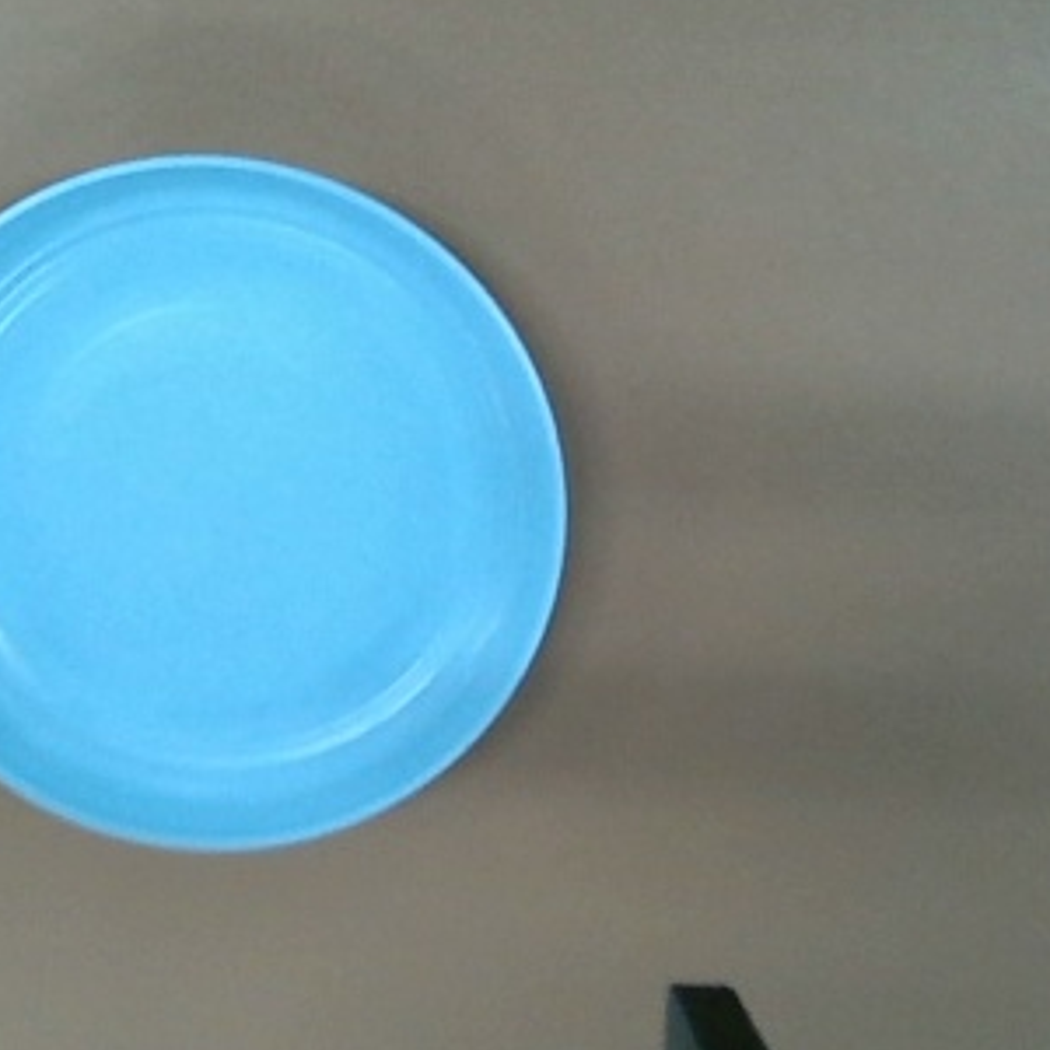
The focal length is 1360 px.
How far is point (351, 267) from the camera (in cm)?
37.6
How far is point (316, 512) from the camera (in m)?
0.395
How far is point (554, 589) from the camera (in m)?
0.385
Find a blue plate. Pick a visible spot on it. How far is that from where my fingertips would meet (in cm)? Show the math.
Where the fingertips would meet: pixel (280, 1016), depth ≈ 16.4 cm
Blue plate: pixel (208, 467), depth ≈ 39.2 cm
Forward = object depth − fingertip depth = 39.2 − 16.4 = 22.8 cm
Right of the fingertips ≈ -3.6 cm
Down from the fingertips ≈ -7.6 cm
Straight-line distance = √(forward² + right² + down²) = √(22.8² + (-3.6)² + (-7.6)²) = 24.3 cm
